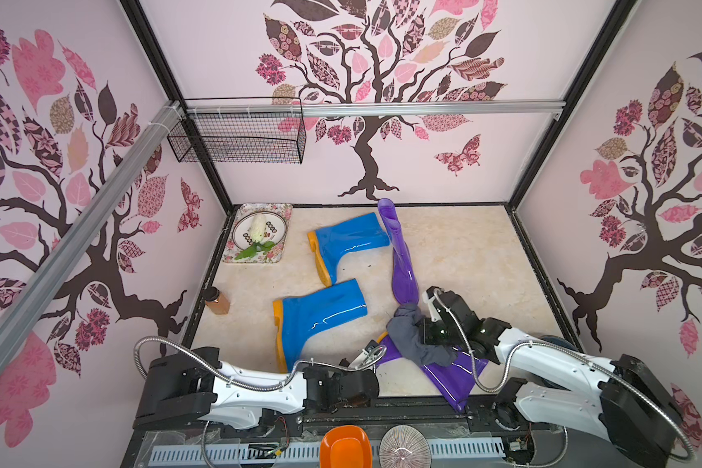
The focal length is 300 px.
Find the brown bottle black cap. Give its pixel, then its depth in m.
(218, 302), 0.876 m
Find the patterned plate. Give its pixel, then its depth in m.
(275, 228), 1.143 m
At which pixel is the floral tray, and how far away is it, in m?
(233, 250), 1.086 m
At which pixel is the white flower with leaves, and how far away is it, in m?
(258, 223), 1.108 m
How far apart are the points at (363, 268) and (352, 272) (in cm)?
4.0
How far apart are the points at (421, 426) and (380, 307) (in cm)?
33.1
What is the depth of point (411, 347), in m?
0.763
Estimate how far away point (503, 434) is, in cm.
72.9
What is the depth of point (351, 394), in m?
0.590
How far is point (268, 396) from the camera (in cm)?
49.6
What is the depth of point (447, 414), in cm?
76.7
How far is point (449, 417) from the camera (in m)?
0.764
